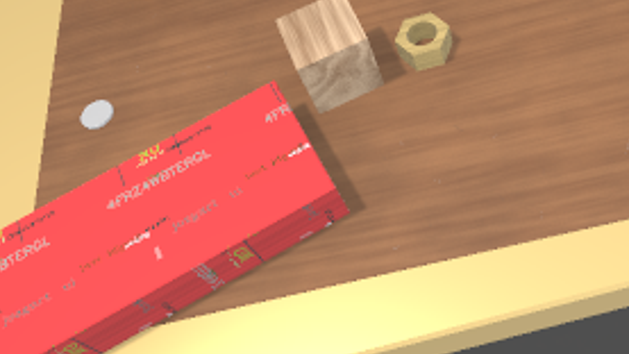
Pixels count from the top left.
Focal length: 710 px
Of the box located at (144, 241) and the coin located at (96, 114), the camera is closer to the box.
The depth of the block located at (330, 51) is 13.8 inches.
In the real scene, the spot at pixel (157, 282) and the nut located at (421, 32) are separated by 7.3 inches, point to point.
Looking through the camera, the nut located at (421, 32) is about 15.1 inches away.
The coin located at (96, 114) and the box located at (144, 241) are 4.7 inches apart.
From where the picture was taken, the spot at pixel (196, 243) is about 13.1 inches away.
